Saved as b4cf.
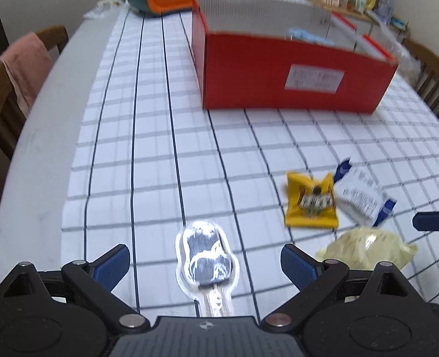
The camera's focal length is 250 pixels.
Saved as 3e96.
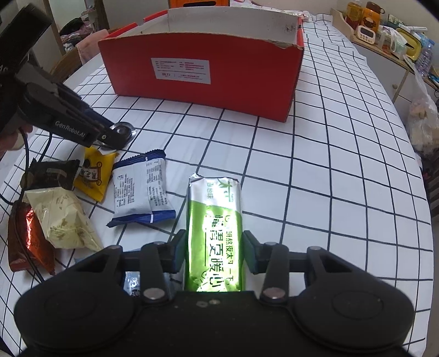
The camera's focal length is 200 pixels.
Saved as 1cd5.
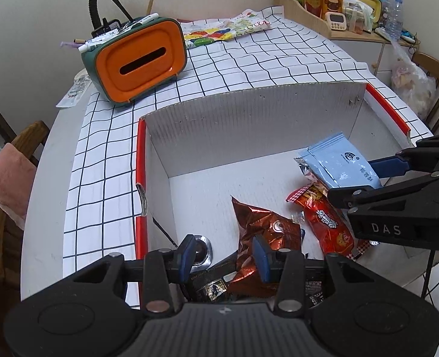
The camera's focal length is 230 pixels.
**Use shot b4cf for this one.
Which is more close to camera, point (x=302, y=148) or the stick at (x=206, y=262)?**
From the camera's viewpoint, the closer of point (x=302, y=148) and the stick at (x=206, y=262) is the stick at (x=206, y=262).

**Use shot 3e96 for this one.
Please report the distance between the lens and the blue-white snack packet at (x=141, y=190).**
Seen from the camera, the blue-white snack packet at (x=141, y=190) lies at a depth of 18.1cm.

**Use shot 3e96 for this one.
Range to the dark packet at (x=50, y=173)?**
The distance from the camera to the dark packet at (x=50, y=173) is 18.7cm.

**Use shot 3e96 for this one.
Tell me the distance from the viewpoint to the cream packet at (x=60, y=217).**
The range from the camera to the cream packet at (x=60, y=217) is 13.3cm.

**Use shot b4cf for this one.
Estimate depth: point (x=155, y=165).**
Seen from the camera, point (x=155, y=165) lies at a depth of 26.0cm.

